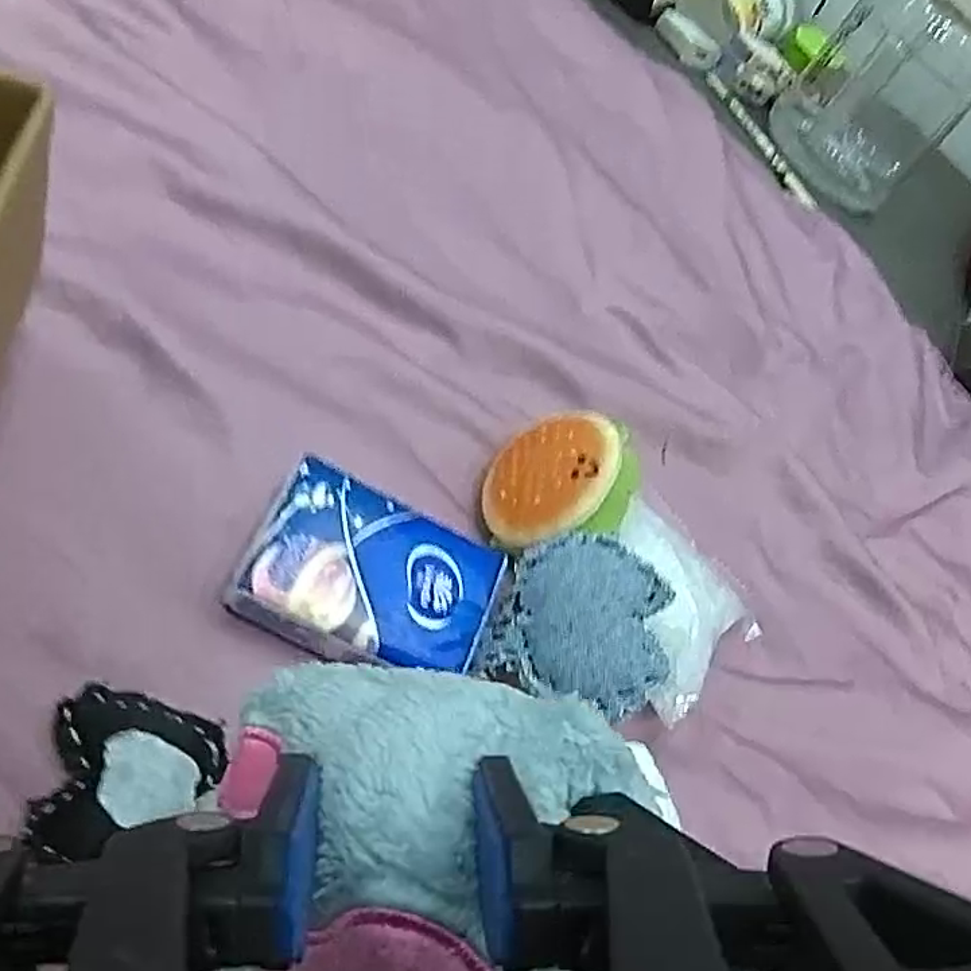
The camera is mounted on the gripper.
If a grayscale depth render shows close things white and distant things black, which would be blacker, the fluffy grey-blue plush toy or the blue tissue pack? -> the blue tissue pack
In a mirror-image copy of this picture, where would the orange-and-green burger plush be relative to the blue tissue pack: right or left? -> left
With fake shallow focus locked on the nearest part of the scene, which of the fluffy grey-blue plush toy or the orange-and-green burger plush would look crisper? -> the fluffy grey-blue plush toy
